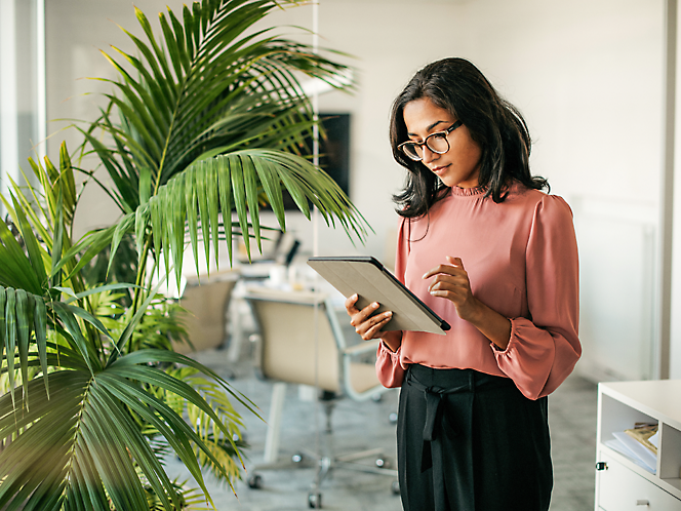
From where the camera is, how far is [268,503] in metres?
2.23

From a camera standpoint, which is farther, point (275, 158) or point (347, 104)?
point (347, 104)

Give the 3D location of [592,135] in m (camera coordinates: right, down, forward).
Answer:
(1.14, -0.54, 2.51)

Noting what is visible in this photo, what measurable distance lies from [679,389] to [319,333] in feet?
4.39

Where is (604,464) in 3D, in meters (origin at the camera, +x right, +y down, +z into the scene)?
(0.74, 0.59, 1.56)

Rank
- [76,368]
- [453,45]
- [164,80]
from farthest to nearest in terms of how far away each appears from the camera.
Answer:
[453,45] > [164,80] > [76,368]

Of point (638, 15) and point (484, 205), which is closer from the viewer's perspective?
point (484, 205)

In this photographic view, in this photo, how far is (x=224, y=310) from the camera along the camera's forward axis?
8.00ft

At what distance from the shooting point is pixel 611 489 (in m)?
1.54

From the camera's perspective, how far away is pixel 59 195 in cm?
130

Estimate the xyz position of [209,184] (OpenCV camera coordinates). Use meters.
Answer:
(-0.27, -0.14, 1.13)

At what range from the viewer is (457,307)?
101 centimetres

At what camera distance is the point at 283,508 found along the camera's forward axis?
221cm

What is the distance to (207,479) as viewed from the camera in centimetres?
240

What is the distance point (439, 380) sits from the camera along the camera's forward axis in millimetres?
1166

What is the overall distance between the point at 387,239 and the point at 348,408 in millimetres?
774

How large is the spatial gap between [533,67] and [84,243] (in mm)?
1999

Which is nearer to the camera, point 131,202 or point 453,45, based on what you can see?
point 131,202

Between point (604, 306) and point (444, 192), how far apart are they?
172 centimetres

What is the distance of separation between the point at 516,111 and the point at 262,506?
5.91 feet

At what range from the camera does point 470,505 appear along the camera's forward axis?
44.6 inches

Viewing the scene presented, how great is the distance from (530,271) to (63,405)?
893 millimetres

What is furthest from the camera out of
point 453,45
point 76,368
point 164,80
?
point 453,45
